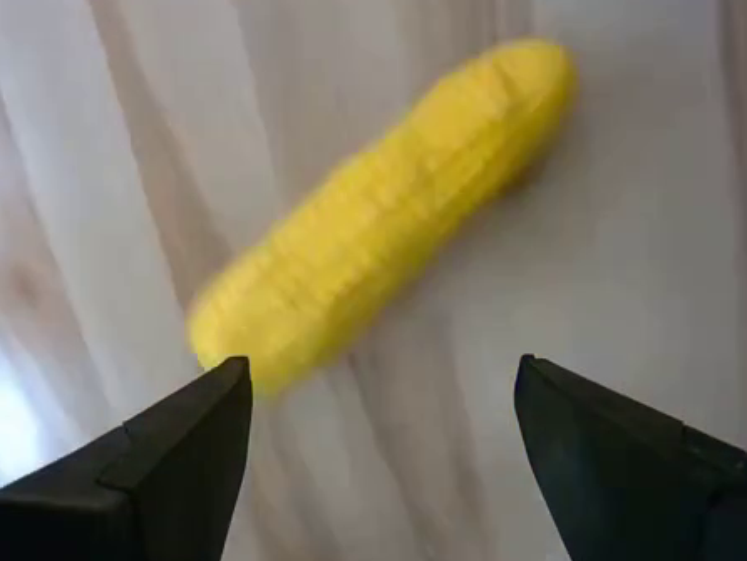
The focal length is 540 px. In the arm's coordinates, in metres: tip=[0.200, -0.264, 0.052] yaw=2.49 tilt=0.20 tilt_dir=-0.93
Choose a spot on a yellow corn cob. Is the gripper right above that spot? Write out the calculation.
Yellow corn cob: at (295, 297)
Going straight down, the gripper lands at: (407, 292)
Offset right in the picture: about -0.026 m
Offset up in the picture: about 0.008 m
Picture right, in the arm's axes = (cos(yaw), sin(yaw)) = (cos(2.49), sin(2.49)) = (-0.795, 0.606)
Picture up, in the arm's axes = (-sin(yaw), cos(yaw)) = (-0.606, -0.795)
Move = offset right * picture right + offset up * picture up = -0.026 * (-0.795, 0.606) + 0.008 * (-0.606, -0.795) = (0.016, -0.022) m
Goal = tip + move = (0.200, -0.264) + (0.016, -0.022) = (0.216, -0.286) m
Distance to move = sqrt(0.016^2 + (-0.022)^2) = 0.027 m
Lined up (within 0.02 m)? 0.027 >= 0.02, so no
